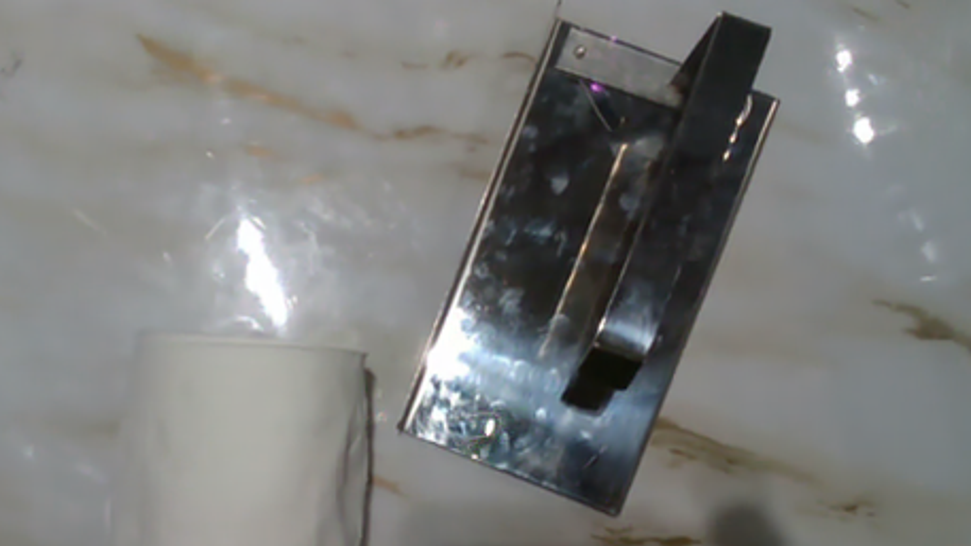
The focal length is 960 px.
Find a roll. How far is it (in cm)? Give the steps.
Location: (236, 519)
Endpoints: (116, 494), (361, 522)
Size in pixels = sqrt((361 - 116)^2 + (522 - 494)^2) = 247 px
True size ≈ 8.8 cm
Depth = focal length * true size / size in pixels = 960 * 8.8 / 247 = 34.2 cm
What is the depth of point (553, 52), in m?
0.399
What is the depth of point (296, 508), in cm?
31.7
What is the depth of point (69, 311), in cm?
39.7
